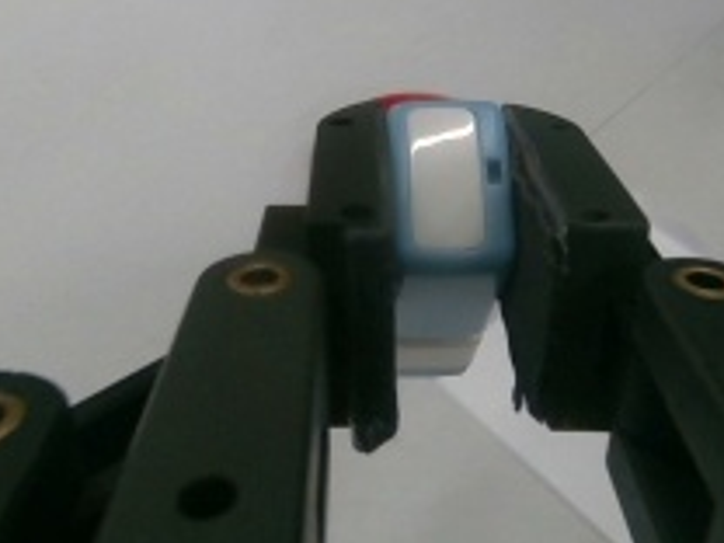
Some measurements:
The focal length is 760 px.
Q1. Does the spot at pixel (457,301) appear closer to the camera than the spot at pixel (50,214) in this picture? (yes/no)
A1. Yes.

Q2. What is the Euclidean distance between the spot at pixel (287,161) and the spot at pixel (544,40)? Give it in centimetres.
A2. Roughly 13.9 centimeters in a straight line.

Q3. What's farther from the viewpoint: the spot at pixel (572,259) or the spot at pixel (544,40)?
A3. Looks like the spot at pixel (544,40).

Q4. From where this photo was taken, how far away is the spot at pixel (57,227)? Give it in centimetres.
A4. Maybe 25.5 centimeters.

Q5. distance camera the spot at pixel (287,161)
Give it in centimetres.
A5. Roughly 28.0 centimeters.

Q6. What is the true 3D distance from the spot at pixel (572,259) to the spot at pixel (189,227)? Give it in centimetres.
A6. It comes to 19.3 centimeters.

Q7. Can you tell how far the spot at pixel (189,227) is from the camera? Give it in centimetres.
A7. Somewhere near 25.9 centimeters.

